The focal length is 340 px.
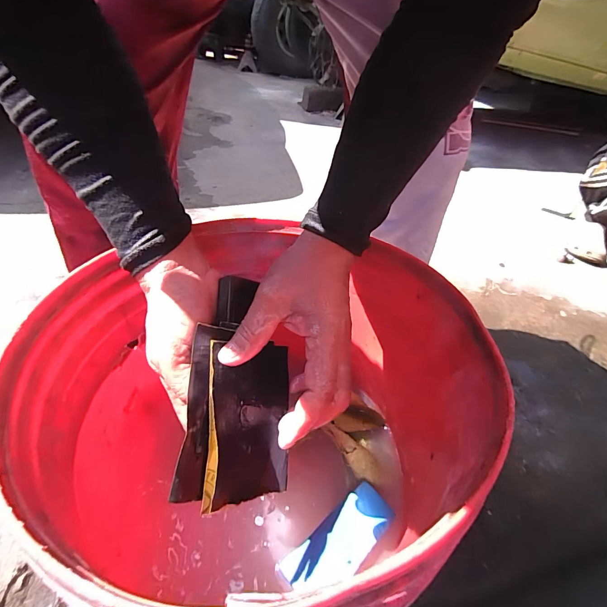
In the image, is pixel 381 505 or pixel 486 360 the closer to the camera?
pixel 486 360

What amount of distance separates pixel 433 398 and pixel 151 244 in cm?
26.2

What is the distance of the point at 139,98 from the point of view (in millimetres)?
268

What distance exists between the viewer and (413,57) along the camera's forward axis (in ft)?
0.833

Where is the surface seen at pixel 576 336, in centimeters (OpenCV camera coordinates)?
(66.3, 8.0, 82.6)

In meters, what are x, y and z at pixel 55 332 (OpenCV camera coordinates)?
(-0.171, 0.020, 0.238)

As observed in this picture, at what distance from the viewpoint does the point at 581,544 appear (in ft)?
1.695

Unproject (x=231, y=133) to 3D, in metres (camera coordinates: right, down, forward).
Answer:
(-0.401, -0.945, 1.888)

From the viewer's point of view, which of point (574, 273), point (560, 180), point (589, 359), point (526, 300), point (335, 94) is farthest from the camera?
point (335, 94)

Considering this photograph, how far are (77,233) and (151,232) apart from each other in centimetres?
16.9

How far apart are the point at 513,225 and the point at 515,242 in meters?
0.108

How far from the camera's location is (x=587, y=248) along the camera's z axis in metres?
1.094

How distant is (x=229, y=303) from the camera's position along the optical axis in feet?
0.903

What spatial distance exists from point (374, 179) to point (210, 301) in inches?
6.67

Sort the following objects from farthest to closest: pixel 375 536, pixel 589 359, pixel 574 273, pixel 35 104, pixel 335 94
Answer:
pixel 335 94, pixel 574 273, pixel 589 359, pixel 375 536, pixel 35 104

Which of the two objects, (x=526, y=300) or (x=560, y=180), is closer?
(x=526, y=300)

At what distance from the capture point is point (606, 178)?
1074 mm

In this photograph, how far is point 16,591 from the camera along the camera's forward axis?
15.43 inches

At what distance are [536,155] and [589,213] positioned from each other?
1.117m

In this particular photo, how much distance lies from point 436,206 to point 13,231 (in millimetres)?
1082

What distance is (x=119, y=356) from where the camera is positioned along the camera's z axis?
12.32 inches

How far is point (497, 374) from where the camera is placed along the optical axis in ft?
0.686

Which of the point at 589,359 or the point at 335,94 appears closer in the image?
the point at 589,359
